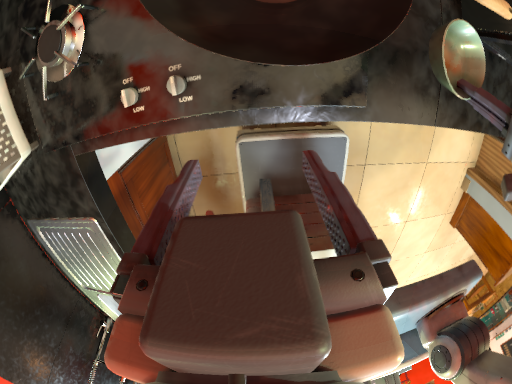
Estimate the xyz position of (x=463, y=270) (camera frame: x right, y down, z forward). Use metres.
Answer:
(0.399, 0.151, 0.253)

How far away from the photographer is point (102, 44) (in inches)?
9.68

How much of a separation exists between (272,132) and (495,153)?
1.966 m

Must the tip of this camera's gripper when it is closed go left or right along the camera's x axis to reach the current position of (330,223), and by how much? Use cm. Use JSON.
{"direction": "right", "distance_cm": 4.1}

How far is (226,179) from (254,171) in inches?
12.89

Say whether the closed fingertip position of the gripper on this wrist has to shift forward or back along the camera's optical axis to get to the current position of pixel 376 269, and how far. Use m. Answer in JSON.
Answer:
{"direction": "back", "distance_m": 0.100}

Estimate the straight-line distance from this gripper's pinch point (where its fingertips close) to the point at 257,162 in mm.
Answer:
854

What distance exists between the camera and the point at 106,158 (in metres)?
0.558

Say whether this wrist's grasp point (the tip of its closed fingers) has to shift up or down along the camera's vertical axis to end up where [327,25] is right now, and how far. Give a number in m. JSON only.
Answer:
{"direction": "up", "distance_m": 0.180}

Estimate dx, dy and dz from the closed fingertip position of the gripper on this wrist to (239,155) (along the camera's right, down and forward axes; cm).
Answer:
(-7.3, -14.9, 82.5)

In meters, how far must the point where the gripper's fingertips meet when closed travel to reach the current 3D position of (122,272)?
0.122

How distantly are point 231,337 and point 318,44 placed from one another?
26.1 cm

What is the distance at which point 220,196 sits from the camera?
1384 millimetres

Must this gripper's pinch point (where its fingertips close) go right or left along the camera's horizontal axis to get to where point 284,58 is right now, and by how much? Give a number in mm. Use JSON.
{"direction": "right", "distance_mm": 33}

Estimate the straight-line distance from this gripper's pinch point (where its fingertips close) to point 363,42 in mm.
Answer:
183

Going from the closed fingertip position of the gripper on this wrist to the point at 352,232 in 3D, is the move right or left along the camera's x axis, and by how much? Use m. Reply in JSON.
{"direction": "right", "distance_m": 0.045}

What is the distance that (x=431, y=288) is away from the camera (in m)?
0.250

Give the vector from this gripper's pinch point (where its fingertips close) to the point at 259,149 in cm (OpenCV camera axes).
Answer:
(2.0, -17.4, 80.9)

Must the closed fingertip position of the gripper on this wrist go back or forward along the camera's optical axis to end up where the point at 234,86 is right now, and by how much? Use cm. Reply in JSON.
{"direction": "forward", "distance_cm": 14.6}

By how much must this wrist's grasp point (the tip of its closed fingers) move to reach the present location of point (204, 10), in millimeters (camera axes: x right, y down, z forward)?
(-57, -191, 16)
